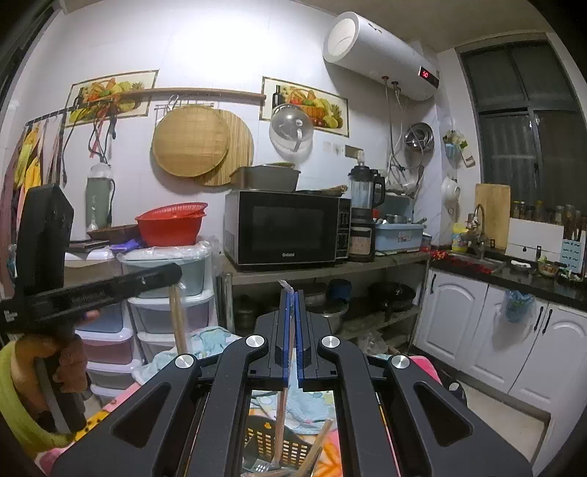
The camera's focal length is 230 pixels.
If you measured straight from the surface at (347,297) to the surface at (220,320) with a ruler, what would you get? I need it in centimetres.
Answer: 65.3 cm
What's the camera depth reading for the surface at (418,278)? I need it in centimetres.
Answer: 128.8 cm
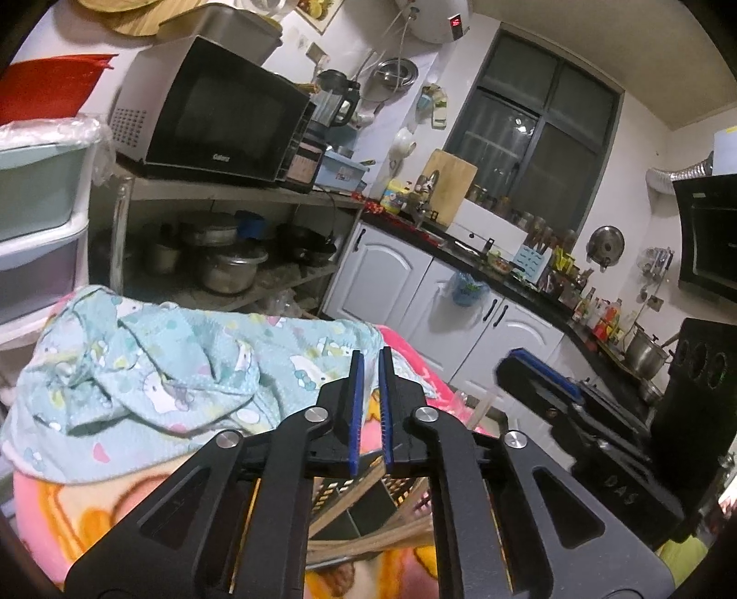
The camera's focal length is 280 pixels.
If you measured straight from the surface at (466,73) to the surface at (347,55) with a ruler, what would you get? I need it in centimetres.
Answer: 98.7 cm
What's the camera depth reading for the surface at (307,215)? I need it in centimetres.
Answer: 151.0 cm
